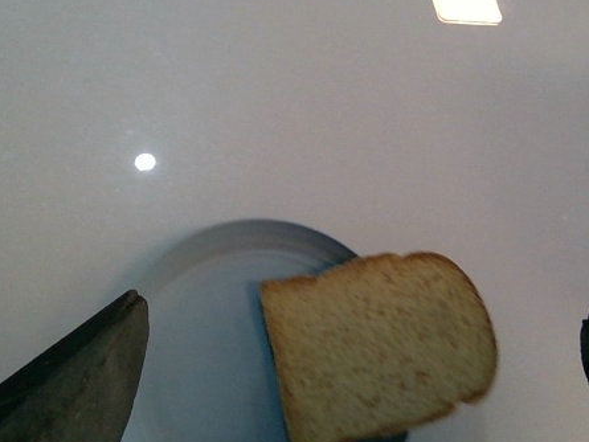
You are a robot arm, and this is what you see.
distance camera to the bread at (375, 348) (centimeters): 32.6
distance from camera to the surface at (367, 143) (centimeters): 45.7
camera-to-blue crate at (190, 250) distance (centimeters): Not visible
